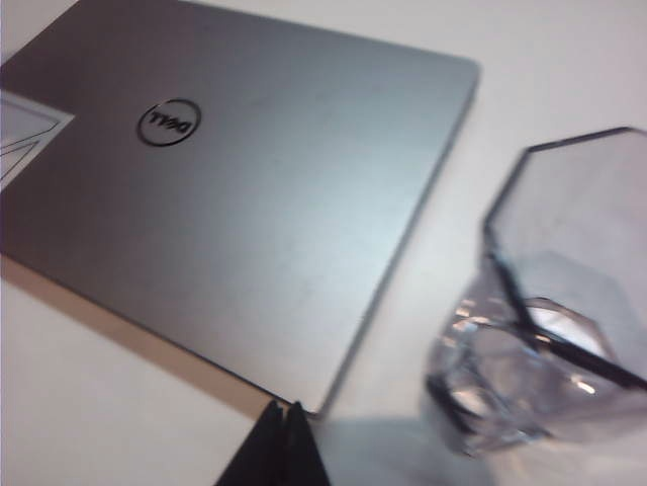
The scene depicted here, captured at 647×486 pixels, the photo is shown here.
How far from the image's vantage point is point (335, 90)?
0.28 metres

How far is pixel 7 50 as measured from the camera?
0.38m

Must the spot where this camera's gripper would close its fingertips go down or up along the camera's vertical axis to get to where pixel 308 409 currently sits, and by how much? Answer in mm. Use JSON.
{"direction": "down", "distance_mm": 31}

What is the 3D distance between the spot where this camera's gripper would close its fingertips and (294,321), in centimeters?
11.1

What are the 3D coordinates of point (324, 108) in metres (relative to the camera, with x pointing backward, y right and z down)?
(-0.274, -0.003, -0.079)

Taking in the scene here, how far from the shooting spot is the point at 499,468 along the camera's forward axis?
185 mm

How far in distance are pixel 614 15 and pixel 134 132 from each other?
0.33 meters

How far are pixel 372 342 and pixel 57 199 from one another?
19.4cm

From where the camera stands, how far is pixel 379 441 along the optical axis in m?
0.20

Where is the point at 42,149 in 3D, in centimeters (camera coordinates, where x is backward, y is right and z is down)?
(-28.6, -17.7, -5.7)

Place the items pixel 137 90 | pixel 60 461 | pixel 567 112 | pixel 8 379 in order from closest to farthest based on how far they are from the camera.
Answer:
pixel 60 461 < pixel 8 379 < pixel 567 112 < pixel 137 90

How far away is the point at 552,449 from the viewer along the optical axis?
0.19 metres

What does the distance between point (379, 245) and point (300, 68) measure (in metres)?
0.14

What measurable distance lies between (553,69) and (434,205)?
0.13 metres

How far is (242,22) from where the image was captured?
32.9 centimetres

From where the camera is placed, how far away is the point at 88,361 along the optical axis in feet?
0.75

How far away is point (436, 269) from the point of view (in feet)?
0.77

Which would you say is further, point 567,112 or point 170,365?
point 567,112

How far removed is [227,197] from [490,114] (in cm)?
16.7

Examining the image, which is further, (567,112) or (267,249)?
(567,112)

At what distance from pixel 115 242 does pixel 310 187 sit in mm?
106

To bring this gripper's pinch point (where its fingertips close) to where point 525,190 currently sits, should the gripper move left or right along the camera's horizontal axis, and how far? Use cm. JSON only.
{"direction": "right", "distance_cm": 7.0}

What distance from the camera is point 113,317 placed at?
0.24 metres

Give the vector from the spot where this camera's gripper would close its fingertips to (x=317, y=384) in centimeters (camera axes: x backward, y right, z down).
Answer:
(-9.5, 0.4, 2.2)

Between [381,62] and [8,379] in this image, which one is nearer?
[8,379]

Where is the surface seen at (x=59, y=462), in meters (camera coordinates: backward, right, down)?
(-0.206, -0.121, 0.099)

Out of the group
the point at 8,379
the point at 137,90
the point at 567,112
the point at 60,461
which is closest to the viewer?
the point at 60,461
